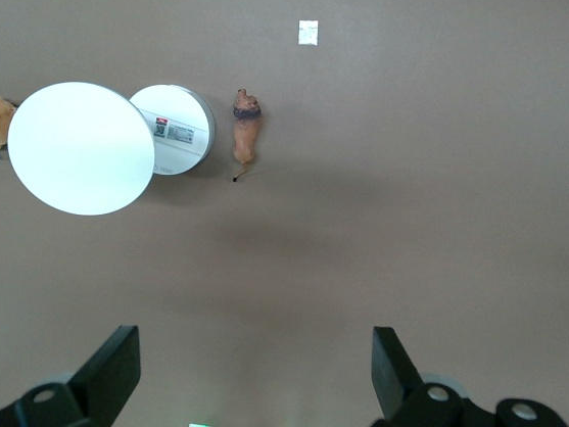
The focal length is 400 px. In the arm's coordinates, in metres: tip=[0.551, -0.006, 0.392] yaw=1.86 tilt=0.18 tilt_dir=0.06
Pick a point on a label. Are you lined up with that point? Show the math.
Label: at (179, 132)
Spot straight below the gripper: (286, 156)
Offset right in the image ≈ -0.140 m
Offset up in the image ≈ 0.039 m
Image right, in the arm's axes = (cos(yaw), sin(yaw)) = (cos(1.86), sin(1.86)) = (-0.285, 0.958)
Image up, in the arm's axes = (-sin(yaw), cos(yaw)) = (-0.958, -0.285)
Move = offset right * image right + offset up * image up = -0.140 * (-0.285, 0.958) + 0.039 * (-0.958, -0.285) = (0.003, -0.145) m
Goal = tip + move = (0.551, -0.006) + (0.003, -0.145) = (0.554, -0.151) m
Distance to move = sqrt(0.003^2 + (-0.145)^2) = 0.145 m
Lined up (within 0.02 m)? 0.145 >= 0.02, so no
